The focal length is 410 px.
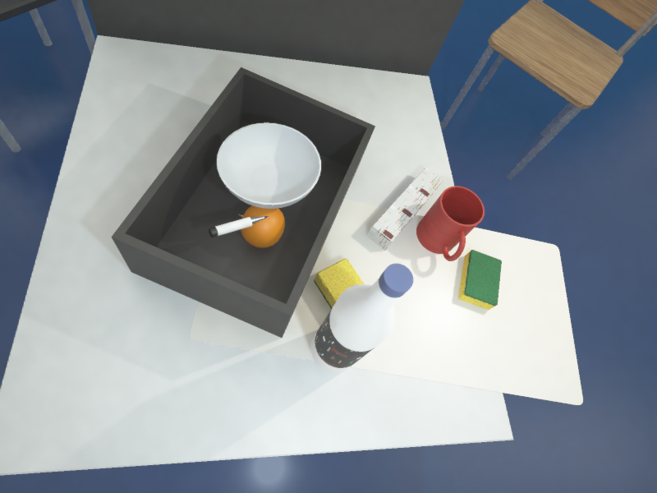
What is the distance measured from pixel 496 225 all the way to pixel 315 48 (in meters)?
1.113

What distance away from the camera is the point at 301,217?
75.7cm

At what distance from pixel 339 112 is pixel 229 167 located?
0.216 metres

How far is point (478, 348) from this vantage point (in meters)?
0.713

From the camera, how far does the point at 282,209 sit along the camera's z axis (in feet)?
2.483

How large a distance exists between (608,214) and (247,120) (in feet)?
5.819

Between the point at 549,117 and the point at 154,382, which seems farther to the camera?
the point at 549,117

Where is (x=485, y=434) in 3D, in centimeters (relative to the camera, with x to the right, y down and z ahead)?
(24.7, 29.5, 65.2)

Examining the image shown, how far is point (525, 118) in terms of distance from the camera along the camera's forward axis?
2.055m

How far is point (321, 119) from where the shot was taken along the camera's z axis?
0.751 m

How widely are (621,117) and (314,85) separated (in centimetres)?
208.4

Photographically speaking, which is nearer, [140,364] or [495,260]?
[140,364]

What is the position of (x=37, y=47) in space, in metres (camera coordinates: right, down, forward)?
(-1.166, -0.798, 1.661)

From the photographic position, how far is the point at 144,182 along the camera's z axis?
73.1 cm

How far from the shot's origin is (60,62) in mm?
1649

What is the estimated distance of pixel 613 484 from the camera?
1.335 metres
